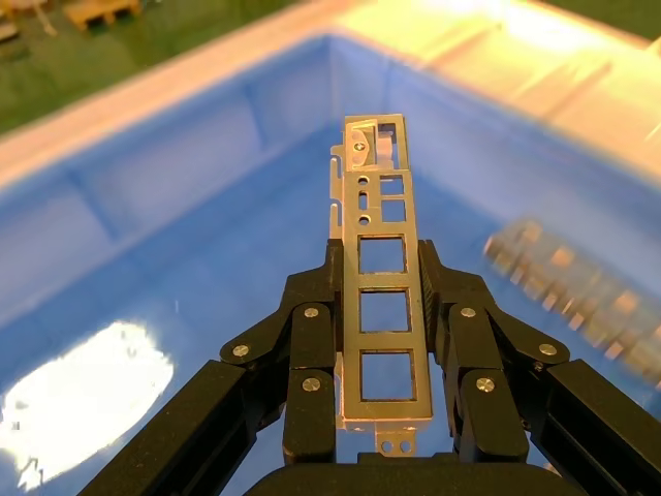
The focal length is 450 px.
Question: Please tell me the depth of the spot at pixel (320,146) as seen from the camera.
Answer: about 35.2 cm

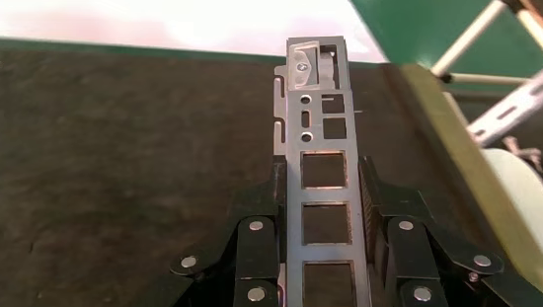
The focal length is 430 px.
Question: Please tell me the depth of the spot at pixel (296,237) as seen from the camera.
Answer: about 14.5 cm

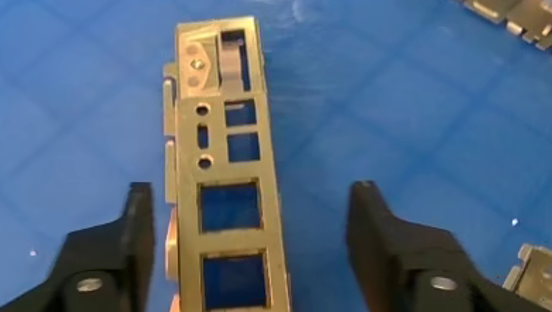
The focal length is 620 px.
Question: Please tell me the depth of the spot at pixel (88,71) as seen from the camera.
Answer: about 21.5 cm

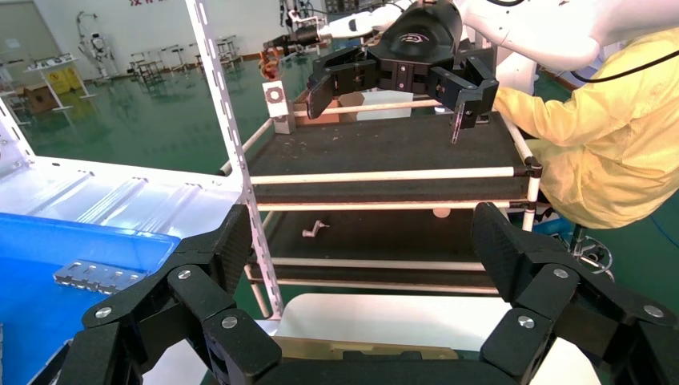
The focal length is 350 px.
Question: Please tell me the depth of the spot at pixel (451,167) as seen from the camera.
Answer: about 119.2 cm

